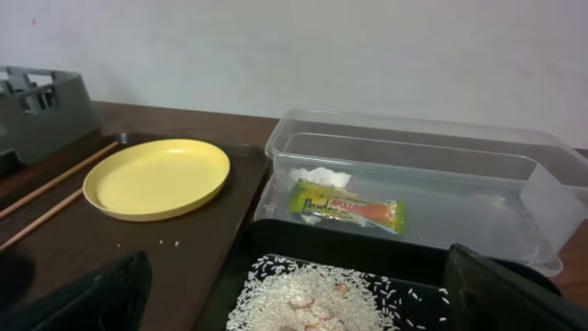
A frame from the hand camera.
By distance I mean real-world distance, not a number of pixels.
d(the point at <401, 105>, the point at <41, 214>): 57.4 cm.
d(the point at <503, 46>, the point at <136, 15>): 66.6 cm.
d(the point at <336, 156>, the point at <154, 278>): 25.0 cm.
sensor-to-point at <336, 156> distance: 39.4 cm.
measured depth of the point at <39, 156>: 46.4 cm.
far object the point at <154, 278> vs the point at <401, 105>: The point at <401, 105>.
